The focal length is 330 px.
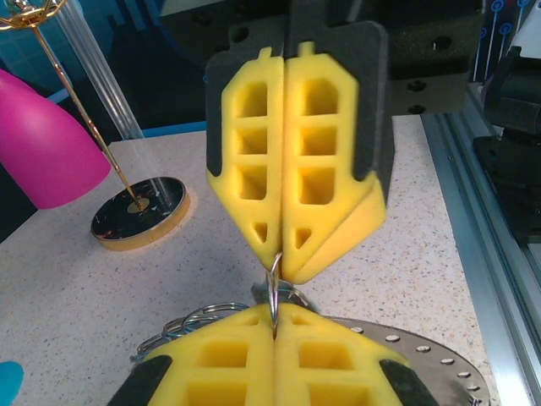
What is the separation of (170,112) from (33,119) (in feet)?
1.807

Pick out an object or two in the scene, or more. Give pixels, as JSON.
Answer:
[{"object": "flat grey keyring", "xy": [427, 355]}]

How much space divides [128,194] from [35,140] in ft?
0.866

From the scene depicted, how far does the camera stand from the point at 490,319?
28.3 cm

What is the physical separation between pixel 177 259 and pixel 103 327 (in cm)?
11.3

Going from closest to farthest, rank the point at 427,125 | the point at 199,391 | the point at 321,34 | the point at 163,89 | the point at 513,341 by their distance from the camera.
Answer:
the point at 199,391 → the point at 321,34 → the point at 513,341 → the point at 427,125 → the point at 163,89

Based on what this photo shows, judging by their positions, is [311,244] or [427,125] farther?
[427,125]

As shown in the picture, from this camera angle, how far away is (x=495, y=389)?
23.9 centimetres

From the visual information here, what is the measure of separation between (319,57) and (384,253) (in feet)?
1.013

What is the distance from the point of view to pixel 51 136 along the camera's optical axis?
29.7cm

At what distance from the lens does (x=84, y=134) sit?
333 mm

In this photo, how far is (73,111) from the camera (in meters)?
0.720

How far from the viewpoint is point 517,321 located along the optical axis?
0.276m

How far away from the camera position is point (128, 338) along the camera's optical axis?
351mm

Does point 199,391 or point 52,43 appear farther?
point 52,43

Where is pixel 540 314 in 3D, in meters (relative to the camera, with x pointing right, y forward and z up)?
(0.226, 0.273, -0.093)

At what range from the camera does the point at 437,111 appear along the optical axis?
0.425 ft

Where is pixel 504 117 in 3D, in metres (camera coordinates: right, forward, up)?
(0.236, 0.328, 0.086)
